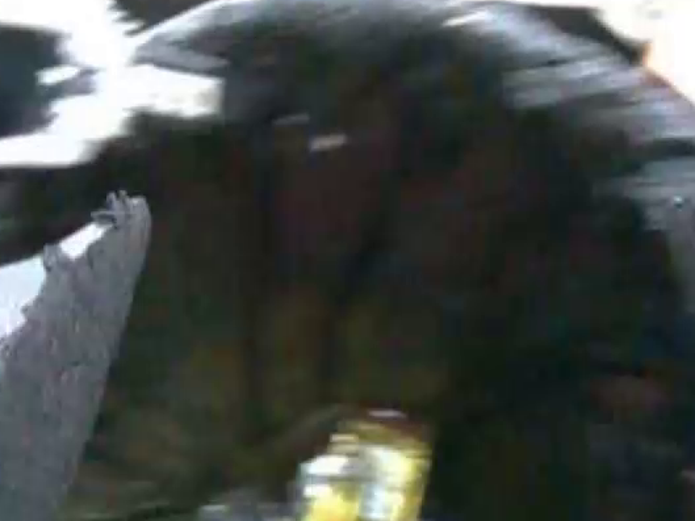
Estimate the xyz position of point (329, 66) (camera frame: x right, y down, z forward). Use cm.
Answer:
(-0.7, -5.8, 25.0)

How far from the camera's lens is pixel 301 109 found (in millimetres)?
259

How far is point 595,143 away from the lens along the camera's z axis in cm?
20.3

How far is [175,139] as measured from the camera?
0.24 meters

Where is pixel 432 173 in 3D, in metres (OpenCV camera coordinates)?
(0.034, -0.026, 0.256)

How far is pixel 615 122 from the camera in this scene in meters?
0.20

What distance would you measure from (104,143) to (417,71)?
0.379 ft

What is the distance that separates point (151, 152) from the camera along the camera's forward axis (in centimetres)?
23.8

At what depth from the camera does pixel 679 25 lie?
105.1 cm

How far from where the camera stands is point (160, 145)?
23.9 centimetres

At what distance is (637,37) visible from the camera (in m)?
1.16

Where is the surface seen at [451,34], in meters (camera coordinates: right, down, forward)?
(0.038, -0.063, 0.234)

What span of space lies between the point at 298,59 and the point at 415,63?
46 millimetres

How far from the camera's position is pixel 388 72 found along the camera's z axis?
24.8 cm
